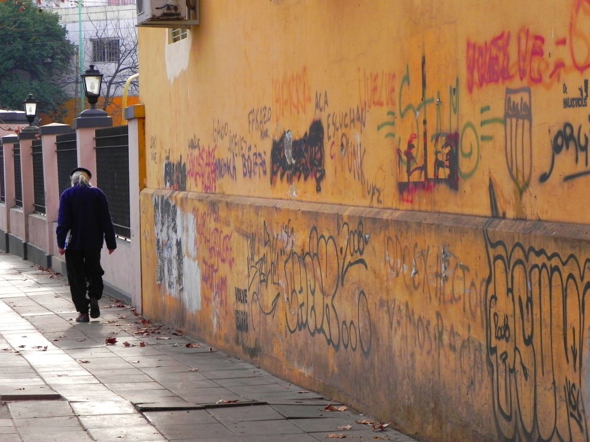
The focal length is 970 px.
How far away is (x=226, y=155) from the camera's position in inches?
361

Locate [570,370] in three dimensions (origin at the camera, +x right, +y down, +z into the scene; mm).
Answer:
(1251, 678, 4398)

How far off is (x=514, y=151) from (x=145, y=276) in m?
7.81

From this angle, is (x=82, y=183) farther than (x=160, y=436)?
Yes

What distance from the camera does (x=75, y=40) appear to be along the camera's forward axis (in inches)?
2108

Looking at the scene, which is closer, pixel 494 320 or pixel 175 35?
pixel 494 320

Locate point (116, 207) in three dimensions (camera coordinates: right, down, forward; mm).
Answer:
(-2583, -192, 14008)

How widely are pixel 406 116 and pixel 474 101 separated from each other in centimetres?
79

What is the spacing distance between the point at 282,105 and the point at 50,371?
297 cm

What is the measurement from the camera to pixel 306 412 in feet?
22.0

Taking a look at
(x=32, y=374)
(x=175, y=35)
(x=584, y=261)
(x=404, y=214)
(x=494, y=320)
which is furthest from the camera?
(x=175, y=35)

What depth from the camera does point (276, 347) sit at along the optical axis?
8.05 meters

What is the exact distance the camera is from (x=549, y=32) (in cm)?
455

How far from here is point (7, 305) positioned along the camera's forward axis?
13.0m

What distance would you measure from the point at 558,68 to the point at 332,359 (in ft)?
10.5

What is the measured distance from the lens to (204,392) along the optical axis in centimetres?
742

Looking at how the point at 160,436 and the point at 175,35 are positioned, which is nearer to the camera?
the point at 160,436

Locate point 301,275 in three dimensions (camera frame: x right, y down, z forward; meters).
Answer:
(0.05, 0.43, 7.52)

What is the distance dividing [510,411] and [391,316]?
1.38 metres

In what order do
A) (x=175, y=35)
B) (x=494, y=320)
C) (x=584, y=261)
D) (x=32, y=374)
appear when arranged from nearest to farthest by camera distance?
(x=584, y=261) < (x=494, y=320) < (x=32, y=374) < (x=175, y=35)

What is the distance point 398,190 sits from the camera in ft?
20.0

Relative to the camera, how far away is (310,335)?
739cm

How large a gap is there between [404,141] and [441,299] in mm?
1053
